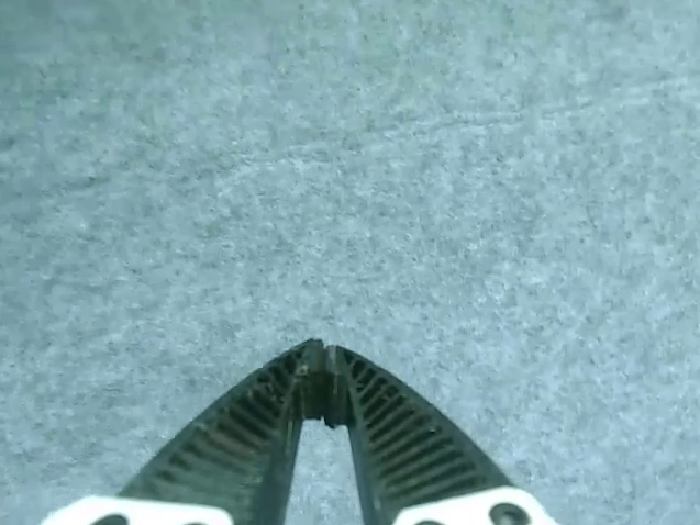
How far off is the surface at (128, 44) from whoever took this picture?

Approximately 23.7 centimetres.

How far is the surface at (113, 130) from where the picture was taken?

It's roughly 23.6 centimetres from the lens.

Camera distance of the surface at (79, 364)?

23.5 centimetres from the camera.

